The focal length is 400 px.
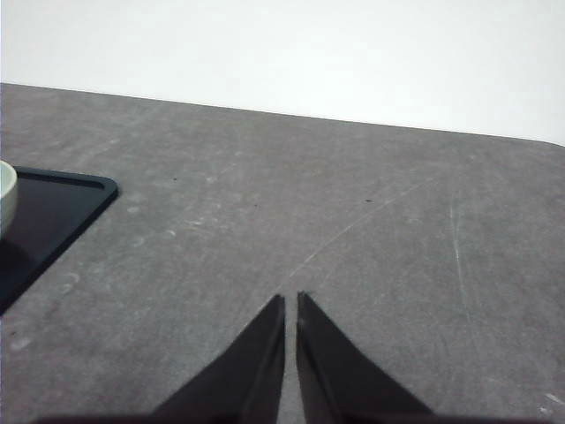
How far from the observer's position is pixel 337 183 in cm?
49.7

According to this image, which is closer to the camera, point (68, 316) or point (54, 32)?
point (68, 316)

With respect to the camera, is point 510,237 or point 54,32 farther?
point 54,32

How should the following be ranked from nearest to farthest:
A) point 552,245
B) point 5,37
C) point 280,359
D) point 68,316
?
1. point 280,359
2. point 68,316
3. point 552,245
4. point 5,37

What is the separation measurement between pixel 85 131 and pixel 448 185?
1.649ft

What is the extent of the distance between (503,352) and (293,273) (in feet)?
0.545

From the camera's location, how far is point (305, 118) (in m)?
0.709

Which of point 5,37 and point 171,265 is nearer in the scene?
point 171,265

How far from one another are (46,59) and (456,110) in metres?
0.719

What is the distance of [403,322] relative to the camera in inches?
11.91

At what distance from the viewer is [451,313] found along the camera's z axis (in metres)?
0.317

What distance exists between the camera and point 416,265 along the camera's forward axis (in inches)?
14.43

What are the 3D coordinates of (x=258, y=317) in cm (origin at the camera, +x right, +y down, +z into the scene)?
(-0.9, 2.8, 10.7)

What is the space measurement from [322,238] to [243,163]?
0.601 feet

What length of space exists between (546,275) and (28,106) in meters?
0.735

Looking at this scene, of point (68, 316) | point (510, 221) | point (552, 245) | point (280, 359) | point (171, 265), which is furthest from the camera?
point (510, 221)

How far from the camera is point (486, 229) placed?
433 mm

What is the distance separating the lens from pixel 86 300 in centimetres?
29.3

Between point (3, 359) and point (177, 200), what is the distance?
0.215 m

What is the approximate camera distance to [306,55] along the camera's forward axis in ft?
2.175

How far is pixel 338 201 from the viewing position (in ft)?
1.498

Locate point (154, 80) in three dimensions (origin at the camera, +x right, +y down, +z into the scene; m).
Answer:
(-0.239, -0.229, 0.705)

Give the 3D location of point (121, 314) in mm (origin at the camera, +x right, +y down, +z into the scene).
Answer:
(-120, 74, 285)
